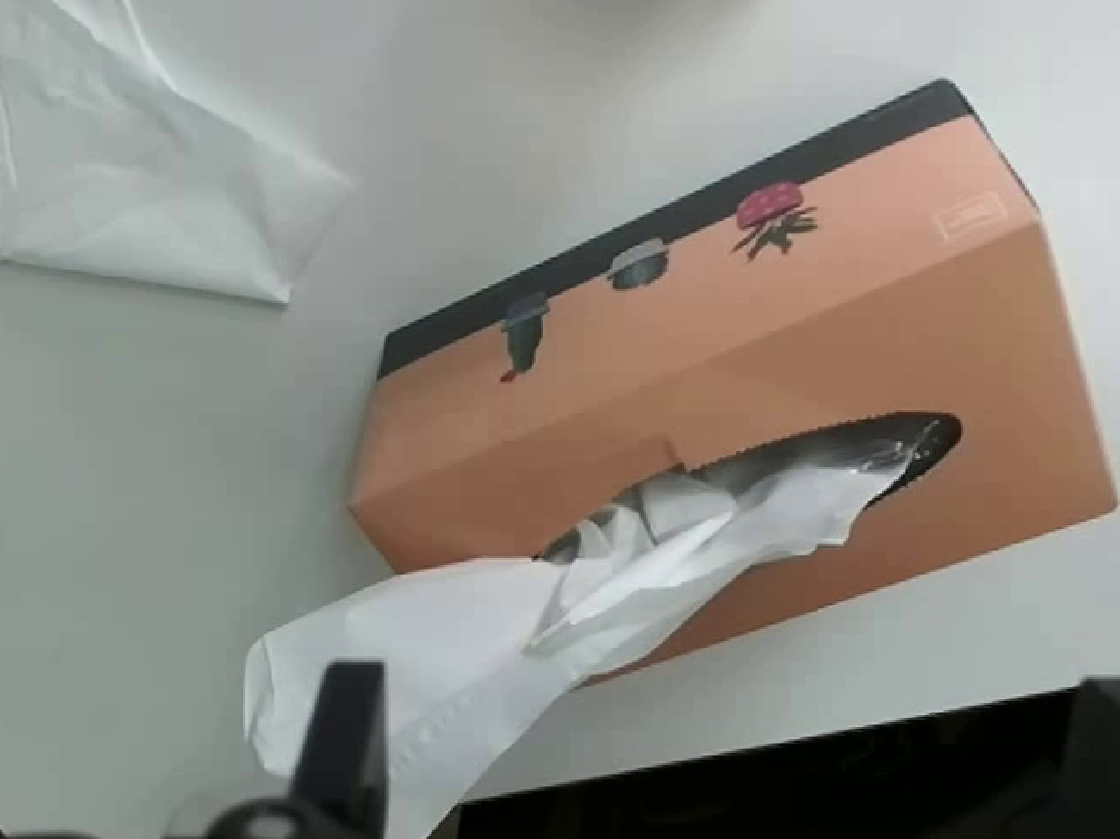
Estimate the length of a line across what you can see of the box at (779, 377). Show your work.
True size ~ 23.0 cm
Opposite edges: (356, 517), (1056, 286)
Size in pixels = sqrt((1056 - 356)**2 + (517 - 286)**2) = 737 px
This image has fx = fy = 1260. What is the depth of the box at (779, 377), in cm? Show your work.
Distance from the camera = focal length * true size / size in pixels = 1260 * 23.0 / 737 = 39.3 cm
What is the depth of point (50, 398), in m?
0.560
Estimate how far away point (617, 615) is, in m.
0.345
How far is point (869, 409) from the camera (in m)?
0.394
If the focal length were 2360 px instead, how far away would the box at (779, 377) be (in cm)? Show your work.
Distance from the camera = focal length * true size / size in pixels = 2360 * 23.0 / 737 = 73.6 cm
